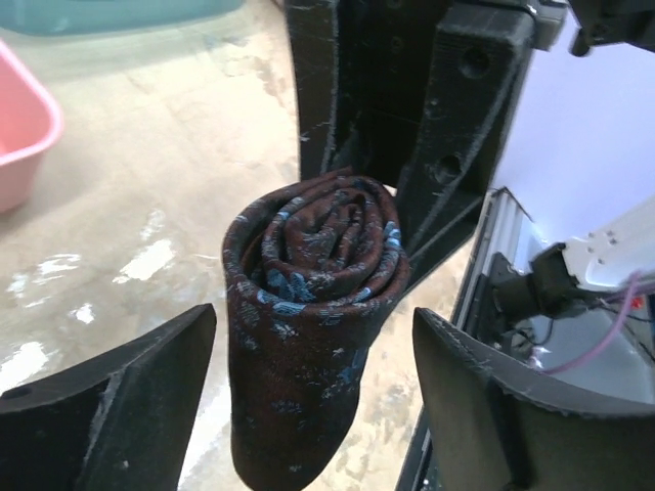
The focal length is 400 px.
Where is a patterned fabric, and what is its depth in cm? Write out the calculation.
Pixel: (317, 266)
Endpoints: (230, 334), (380, 327)
Apparent span = √((380 - 230)² + (334 - 327)²) = 150 px
Actual span ≈ 3.9 cm
Distance = focal length · actual span / apparent span = 400 · 3.9 / 150 = 10.4 cm
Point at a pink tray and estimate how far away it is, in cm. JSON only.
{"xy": [31, 115], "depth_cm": 24.0}
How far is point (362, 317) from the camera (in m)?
0.09
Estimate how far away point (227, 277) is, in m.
0.10
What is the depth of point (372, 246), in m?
0.11
